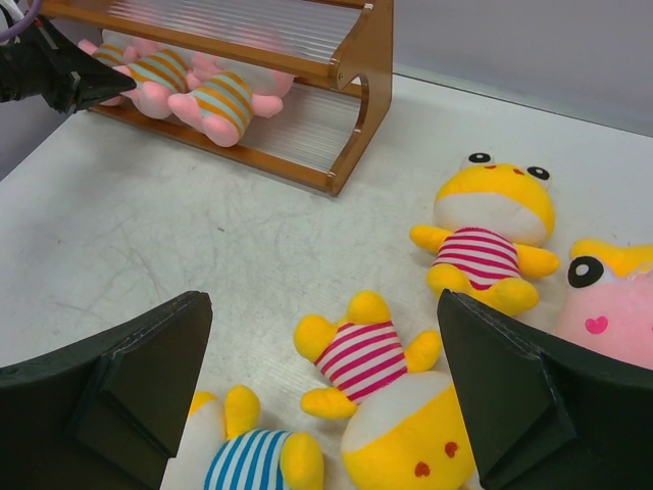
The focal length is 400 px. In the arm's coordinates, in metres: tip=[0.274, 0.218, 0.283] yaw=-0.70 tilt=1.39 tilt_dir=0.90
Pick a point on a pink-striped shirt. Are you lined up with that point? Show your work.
Pink-striped shirt: at (363, 359)
Going straight down, the gripper lands at: (361, 394)
Offset right in the picture ≈ 0.004 m
Offset up in the picture ≈ 0.028 m
Picture right, in the arm's axes = (cos(yaw), sin(yaw)) = (cos(-0.70), sin(-0.70)) = (0.765, -0.644)
Picture up, in the arm's axes = (-sin(yaw), cos(yaw)) = (0.644, 0.765)
Move = offset right × picture right + offset up × picture up = 0.004 × (0.765, -0.644) + 0.028 × (0.644, 0.765) = (0.021, 0.019) m
Goal = tip + move = (0.274, 0.218) + (0.021, 0.019) = (0.295, 0.237) m
Distance to move = √(0.021² + 0.019²) = 0.028 m
Lined up (within 0.02 m)? 0.028 ≥ 0.02, so no
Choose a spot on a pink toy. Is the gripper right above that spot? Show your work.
Pink toy: at (606, 316)
Going straight down, the gripper lands at: (361, 394)
Offset right in the picture ≈ 0.181 m
Offset up in the picture ≈ 0.038 m
Picture right, in the arm's axes = (cos(yaw), sin(yaw)) = (cos(-0.70), sin(-0.70)) = (0.765, -0.644)
Picture up, in the arm's axes = (-sin(yaw), cos(yaw)) = (0.644, 0.765)
Move = offset right × picture right + offset up × picture up = 0.181 × (0.765, -0.644) + 0.038 × (0.644, 0.765) = (0.163, -0.087) m
Goal = tip + move = (0.274, 0.218) + (0.163, -0.087) = (0.437, 0.131) m
Distance to move = √(0.163² + (-0.087)²) = 0.185 m
Lined up (within 0.02 m)? 0.185 ≥ 0.02, so no
